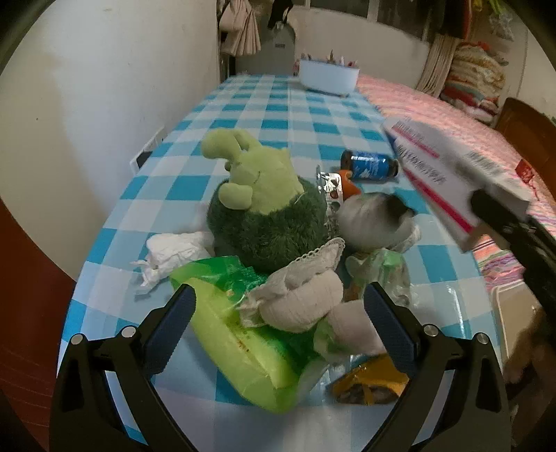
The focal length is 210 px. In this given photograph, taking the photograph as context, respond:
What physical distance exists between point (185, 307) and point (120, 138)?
2.006 ft

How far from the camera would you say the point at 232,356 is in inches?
4.64

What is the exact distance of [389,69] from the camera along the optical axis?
1.847 meters

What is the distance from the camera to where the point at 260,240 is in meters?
0.162

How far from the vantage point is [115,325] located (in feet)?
0.507

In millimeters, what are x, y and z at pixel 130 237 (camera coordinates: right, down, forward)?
(-188, 10, 224)

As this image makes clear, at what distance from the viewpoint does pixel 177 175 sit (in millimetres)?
301

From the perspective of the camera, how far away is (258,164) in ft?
0.529

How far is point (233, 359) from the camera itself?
0.383 ft

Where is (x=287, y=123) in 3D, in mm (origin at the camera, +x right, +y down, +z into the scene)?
(18, -232, 431)

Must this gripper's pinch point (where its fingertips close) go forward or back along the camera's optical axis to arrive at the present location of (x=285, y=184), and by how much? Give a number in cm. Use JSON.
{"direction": "forward", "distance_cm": 3.8}

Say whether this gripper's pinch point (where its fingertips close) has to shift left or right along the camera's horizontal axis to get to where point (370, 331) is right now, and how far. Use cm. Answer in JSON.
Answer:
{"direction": "right", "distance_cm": 5.3}

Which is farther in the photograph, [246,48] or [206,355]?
[246,48]

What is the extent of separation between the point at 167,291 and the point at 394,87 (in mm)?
1412

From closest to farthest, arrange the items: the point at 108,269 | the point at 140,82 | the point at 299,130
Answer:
the point at 108,269
the point at 299,130
the point at 140,82

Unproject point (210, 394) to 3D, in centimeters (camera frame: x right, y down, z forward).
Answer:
(-5.7, 13.7, 13.1)

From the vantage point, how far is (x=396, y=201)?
0.529 feet

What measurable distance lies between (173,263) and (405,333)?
0.616 ft

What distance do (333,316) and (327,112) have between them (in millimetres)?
530

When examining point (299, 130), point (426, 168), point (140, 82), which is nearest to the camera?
point (426, 168)

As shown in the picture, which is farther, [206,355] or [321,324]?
[206,355]

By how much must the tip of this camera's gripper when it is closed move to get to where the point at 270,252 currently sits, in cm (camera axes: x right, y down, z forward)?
(-0.6, -1.7, 3.3)

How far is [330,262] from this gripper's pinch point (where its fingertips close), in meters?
0.036

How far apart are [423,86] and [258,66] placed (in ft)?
6.822

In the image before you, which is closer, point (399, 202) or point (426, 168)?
point (426, 168)

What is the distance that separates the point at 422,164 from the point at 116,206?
38.3 centimetres

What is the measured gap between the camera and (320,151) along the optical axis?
36.0cm
